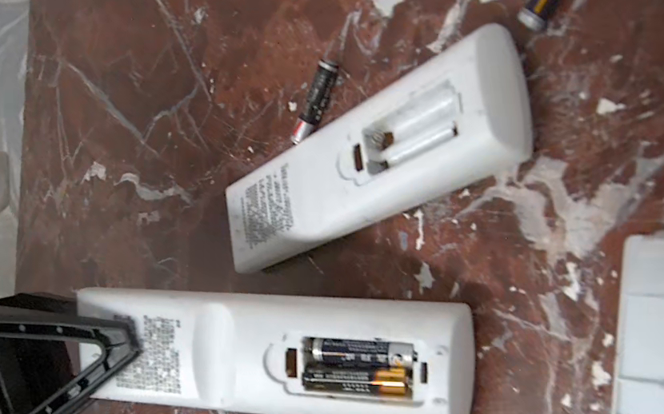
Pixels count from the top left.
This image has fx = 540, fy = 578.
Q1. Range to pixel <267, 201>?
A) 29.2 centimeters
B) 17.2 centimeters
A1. A)

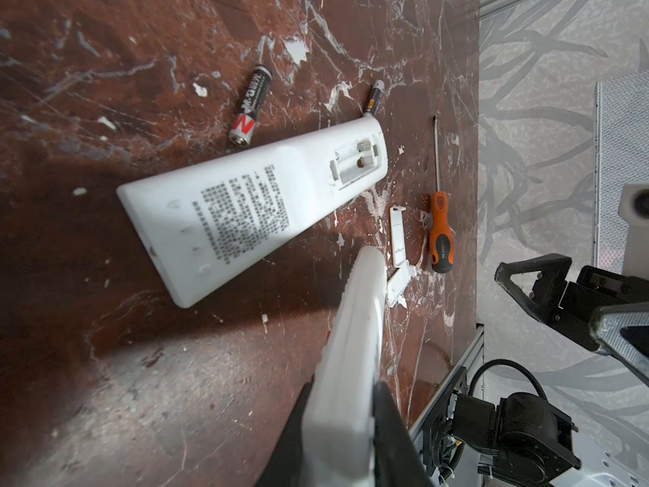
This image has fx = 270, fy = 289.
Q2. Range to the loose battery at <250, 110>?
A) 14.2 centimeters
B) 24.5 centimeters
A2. A)

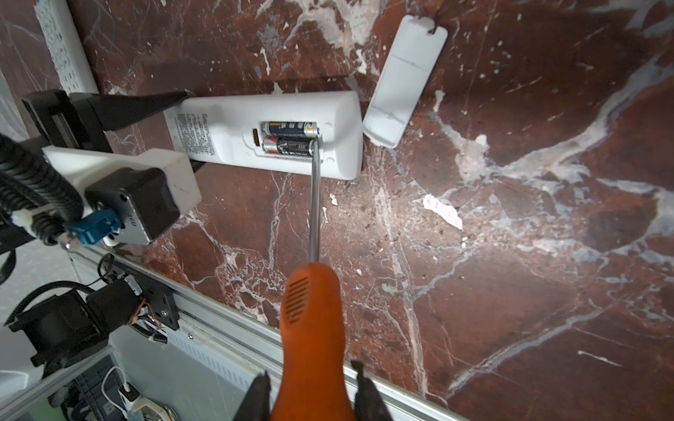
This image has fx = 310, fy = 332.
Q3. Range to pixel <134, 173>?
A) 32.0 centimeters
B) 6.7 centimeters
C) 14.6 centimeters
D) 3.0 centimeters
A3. C)

